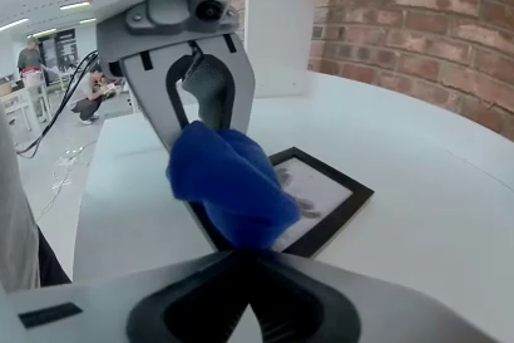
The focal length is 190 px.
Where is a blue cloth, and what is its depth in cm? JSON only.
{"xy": [223, 171], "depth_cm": 8.8}
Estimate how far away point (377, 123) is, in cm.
39.6
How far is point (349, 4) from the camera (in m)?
0.457
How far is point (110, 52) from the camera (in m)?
0.090
